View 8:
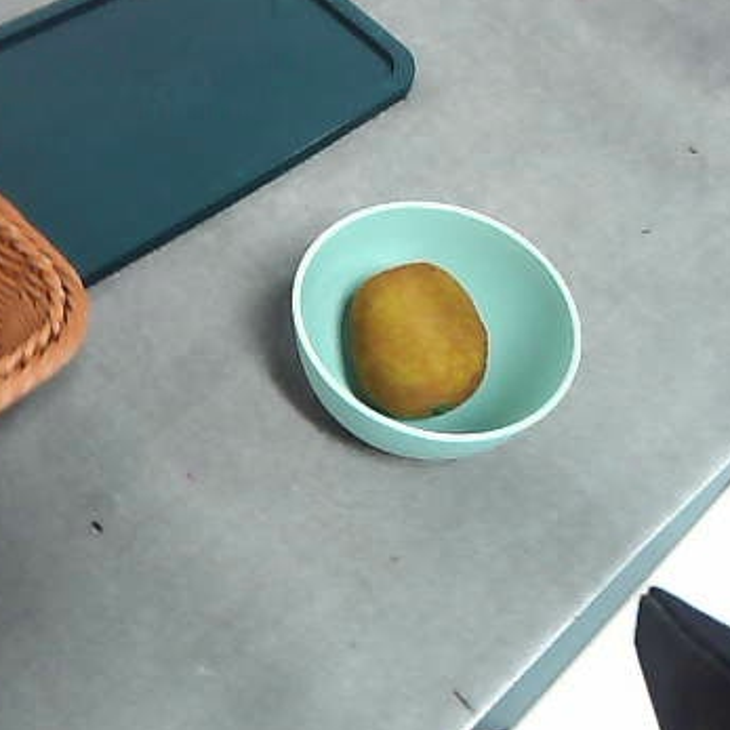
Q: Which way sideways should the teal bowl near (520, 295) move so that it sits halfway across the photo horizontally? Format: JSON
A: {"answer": "left"}
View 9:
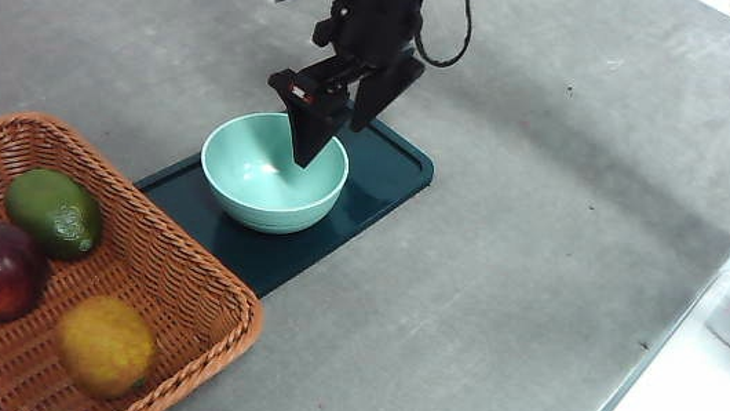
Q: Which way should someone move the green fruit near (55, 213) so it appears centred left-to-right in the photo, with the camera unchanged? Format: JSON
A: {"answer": "right"}
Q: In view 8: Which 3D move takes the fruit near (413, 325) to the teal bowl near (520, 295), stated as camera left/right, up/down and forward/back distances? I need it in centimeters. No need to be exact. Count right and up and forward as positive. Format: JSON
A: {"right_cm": 5, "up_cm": 1, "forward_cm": 3}
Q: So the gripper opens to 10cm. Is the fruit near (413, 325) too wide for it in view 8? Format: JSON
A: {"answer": false}
